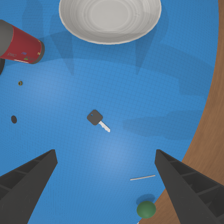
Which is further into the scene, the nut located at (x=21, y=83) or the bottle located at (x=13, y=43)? Measured from the camera, the farther of the nut located at (x=21, y=83) and the bottle located at (x=13, y=43) is the nut.
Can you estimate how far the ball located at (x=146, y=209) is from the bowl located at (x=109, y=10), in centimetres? Between the bowl located at (x=109, y=10) and the ball located at (x=146, y=209), the distance is 48.3 cm.
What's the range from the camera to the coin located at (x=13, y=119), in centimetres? The coin located at (x=13, y=119) sits 25.0 cm from the camera.
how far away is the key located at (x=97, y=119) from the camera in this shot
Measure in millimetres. The key located at (x=97, y=119) appears at a camera distance of 249 mm.
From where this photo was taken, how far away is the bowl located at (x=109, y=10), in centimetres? Measured from the camera, the bowl located at (x=109, y=10) is 20.0 cm away.
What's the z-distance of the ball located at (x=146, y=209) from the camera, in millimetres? The camera is separated from the ball located at (x=146, y=209) by 263 mm.
